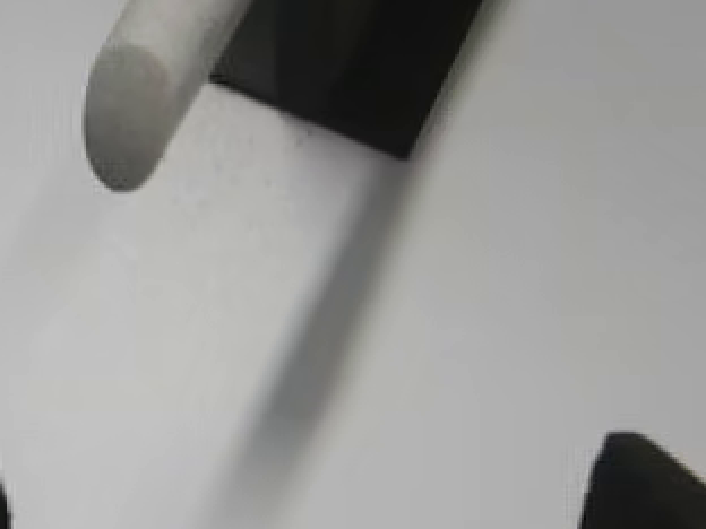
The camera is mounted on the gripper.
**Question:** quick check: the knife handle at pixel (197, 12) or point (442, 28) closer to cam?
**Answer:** knife handle at pixel (197, 12)

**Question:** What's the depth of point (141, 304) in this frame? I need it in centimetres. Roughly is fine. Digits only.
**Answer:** 35

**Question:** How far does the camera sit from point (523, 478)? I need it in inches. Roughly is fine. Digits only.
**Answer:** 13

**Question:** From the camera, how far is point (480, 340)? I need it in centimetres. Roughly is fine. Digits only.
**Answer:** 35

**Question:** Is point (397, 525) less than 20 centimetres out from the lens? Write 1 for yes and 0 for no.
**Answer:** 0

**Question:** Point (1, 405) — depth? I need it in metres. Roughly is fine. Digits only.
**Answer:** 0.33

